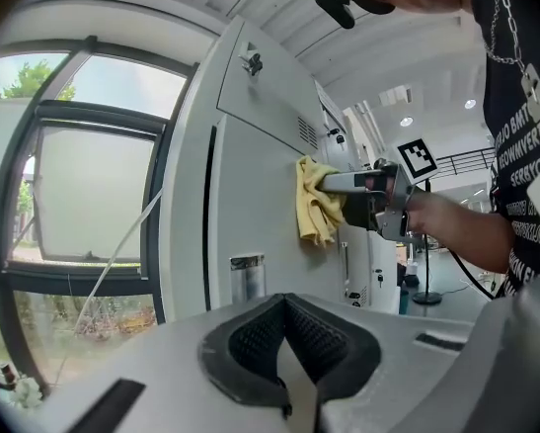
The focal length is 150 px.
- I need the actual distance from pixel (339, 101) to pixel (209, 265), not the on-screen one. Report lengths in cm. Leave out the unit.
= 196.0
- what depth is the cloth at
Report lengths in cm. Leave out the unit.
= 22.9
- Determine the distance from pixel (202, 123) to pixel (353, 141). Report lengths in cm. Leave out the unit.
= 67.2
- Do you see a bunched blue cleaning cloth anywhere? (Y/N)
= N
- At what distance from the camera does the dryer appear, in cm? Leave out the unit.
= not in view
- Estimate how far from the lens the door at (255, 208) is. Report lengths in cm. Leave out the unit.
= 16.5
